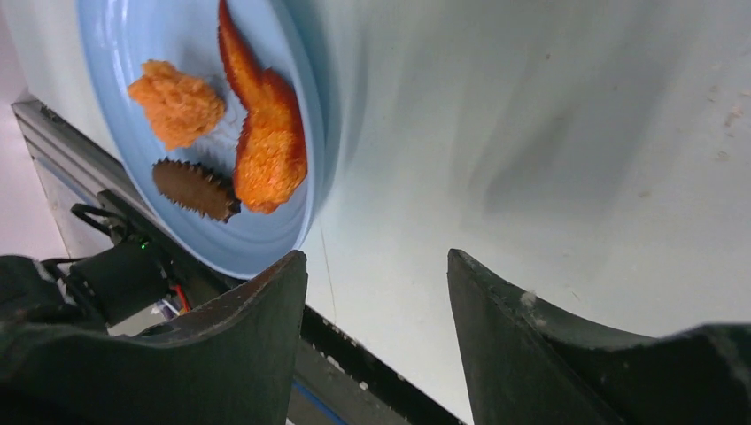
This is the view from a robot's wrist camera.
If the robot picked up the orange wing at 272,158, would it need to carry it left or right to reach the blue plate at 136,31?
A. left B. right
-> A
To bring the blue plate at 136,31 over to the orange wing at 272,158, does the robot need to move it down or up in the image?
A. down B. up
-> A
